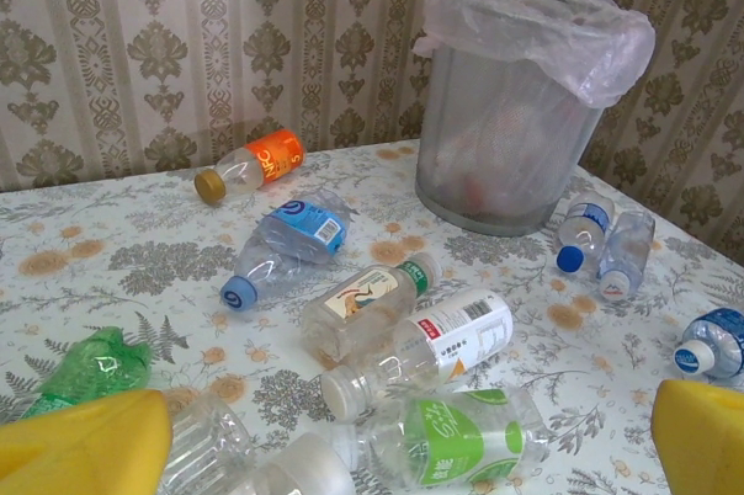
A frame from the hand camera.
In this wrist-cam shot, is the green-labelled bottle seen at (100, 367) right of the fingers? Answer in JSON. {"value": false}
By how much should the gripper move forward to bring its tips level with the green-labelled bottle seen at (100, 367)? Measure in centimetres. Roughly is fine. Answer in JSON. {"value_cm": 20}
